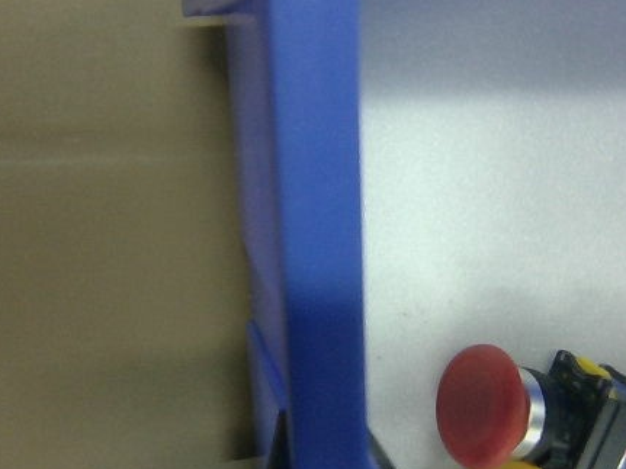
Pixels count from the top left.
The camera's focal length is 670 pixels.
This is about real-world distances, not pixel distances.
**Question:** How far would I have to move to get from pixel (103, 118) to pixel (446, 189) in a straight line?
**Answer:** 5.2 in.

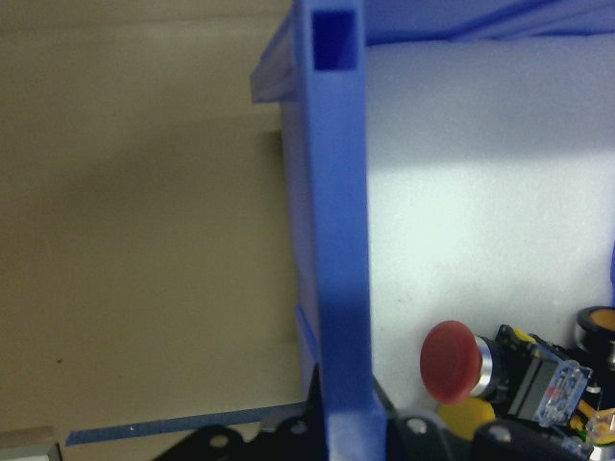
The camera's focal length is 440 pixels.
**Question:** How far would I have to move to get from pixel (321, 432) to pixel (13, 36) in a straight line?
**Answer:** 10.3 in.

